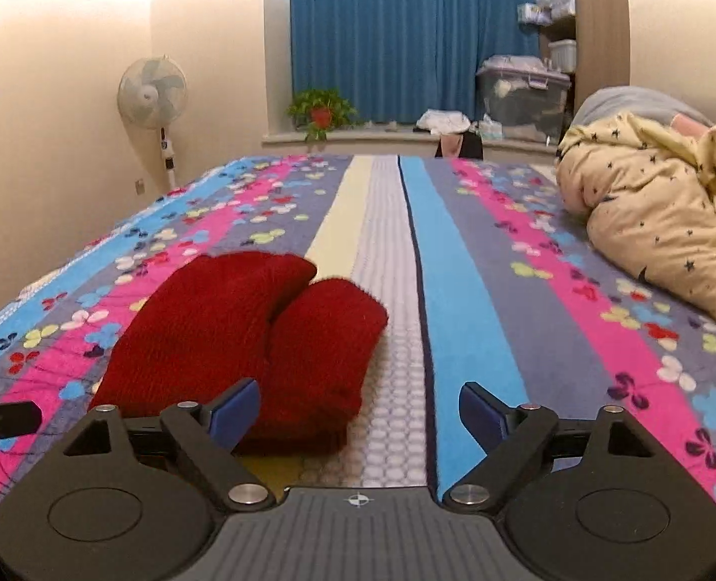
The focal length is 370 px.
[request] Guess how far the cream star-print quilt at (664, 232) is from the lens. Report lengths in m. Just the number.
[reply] 0.532
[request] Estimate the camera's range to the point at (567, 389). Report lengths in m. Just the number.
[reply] 0.361
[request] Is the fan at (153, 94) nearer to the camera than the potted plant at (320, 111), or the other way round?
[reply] fan
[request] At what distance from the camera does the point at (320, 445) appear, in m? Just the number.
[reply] 0.306
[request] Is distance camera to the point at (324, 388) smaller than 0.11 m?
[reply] No.
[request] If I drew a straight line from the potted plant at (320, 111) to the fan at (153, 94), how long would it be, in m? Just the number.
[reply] 1.031
